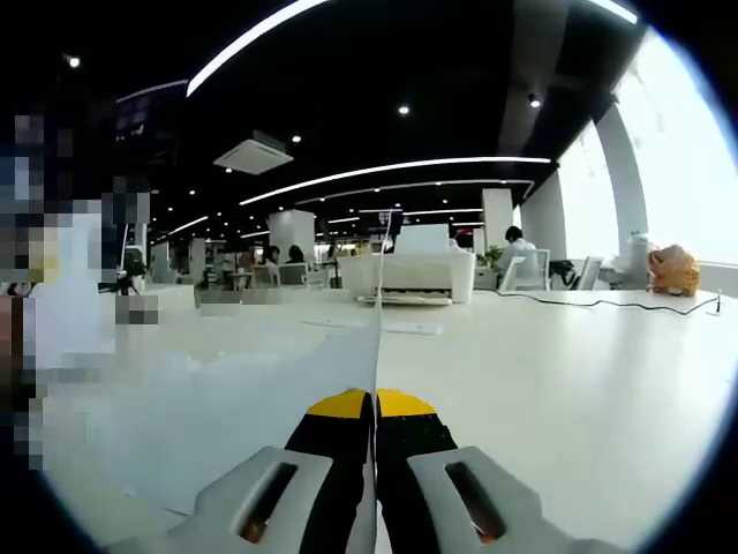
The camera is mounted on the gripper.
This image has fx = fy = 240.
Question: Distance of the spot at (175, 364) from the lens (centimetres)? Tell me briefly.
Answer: The spot at (175, 364) sits 25.5cm from the camera.

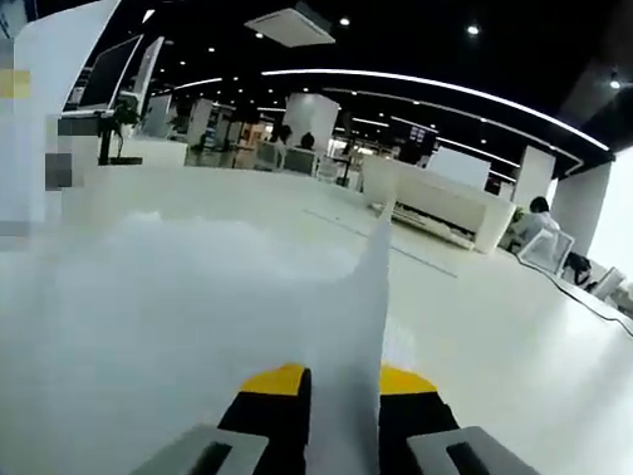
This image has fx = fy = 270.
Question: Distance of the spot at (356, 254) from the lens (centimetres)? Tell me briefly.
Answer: The spot at (356, 254) sits 32.8cm from the camera.

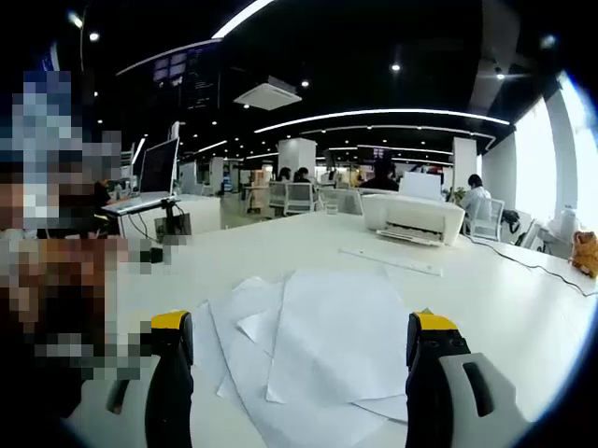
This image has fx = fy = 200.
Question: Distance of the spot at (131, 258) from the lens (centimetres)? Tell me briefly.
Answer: The spot at (131, 258) sits 40.8cm from the camera.

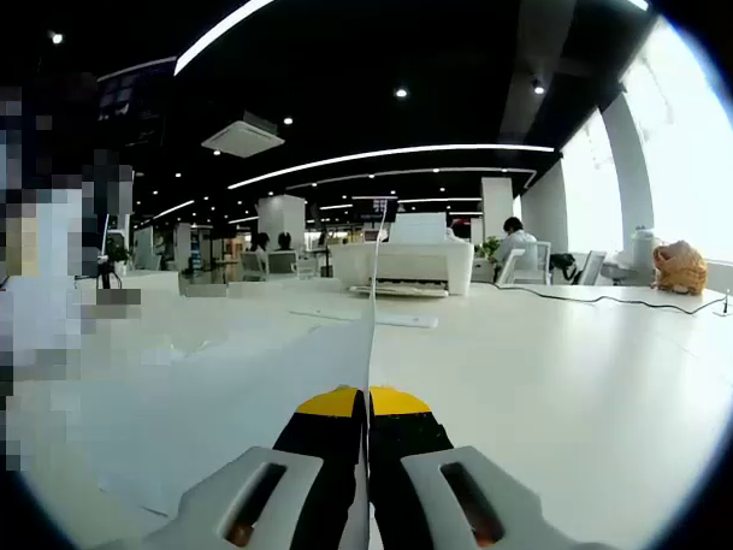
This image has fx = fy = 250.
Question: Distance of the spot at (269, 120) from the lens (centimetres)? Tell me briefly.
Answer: The spot at (269, 120) sits 288.6cm from the camera.

